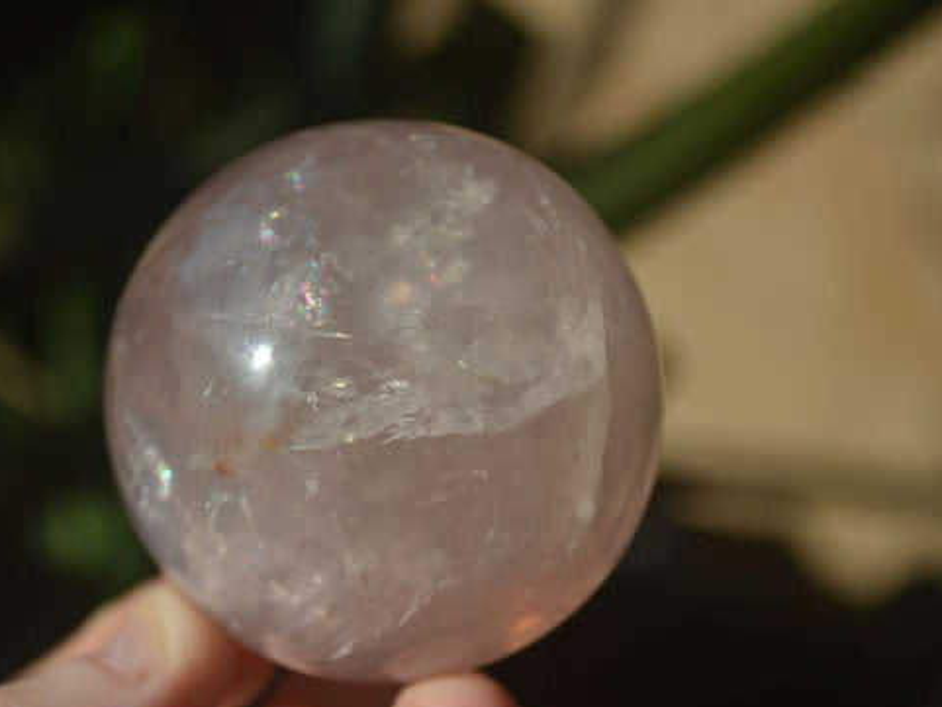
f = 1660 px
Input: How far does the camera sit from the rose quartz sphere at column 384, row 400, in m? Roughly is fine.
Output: 0.17 metres.
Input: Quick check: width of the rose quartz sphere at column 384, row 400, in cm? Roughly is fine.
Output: That'd be about 6 centimetres.
